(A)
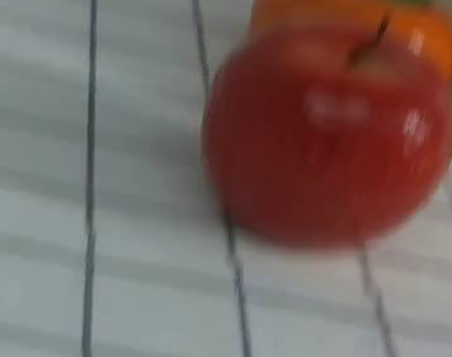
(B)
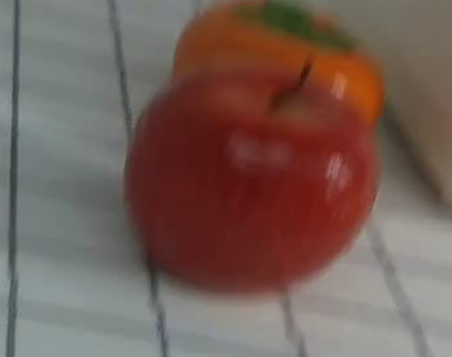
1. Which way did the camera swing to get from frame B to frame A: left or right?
Left.
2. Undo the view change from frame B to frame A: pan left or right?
Right.
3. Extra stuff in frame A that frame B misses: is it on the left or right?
Left.
